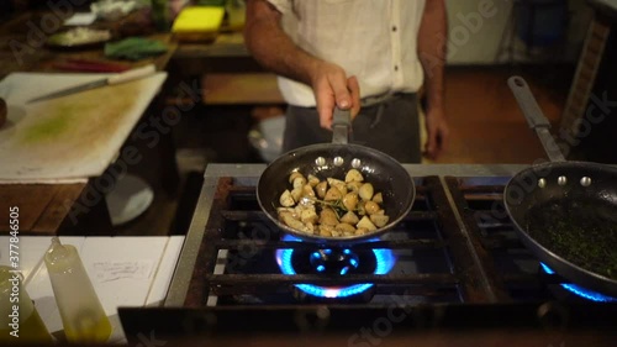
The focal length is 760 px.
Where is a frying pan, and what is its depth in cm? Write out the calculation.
Location: (338, 168)
Endpoints: (259, 177), (412, 180)
Span in pixels = sqrt((412 - 259)**2 + (180 - 177)**2) = 153 px
Physical span ~ 25.0 cm
Distance = focal length * physical span / span in pixels = 760 * 25.0 / 153 = 124.2 cm
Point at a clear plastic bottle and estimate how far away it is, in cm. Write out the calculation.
Location: (75, 295)
Endpoints: (53, 237), (94, 341)
Span in pixels = sqrt((94 - 53)**2 + (341 - 237)**2) = 112 px
Physical span ~ 16.0 cm
Distance = focal length * physical span / span in pixels = 760 * 16.0 / 112 = 108.6 cm
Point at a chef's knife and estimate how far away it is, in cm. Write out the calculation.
Location: (101, 83)
Endpoints: (27, 101), (156, 68)
Span in pixels = sqrt((156 - 27)**2 + (101 - 68)**2) = 133 px
Physical span ~ 32.3 cm
Distance = focal length * physical span / span in pixels = 760 * 32.3 / 133 = 184.6 cm
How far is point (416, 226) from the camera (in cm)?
125.1
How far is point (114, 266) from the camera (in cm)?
122.7
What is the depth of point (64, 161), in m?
1.511
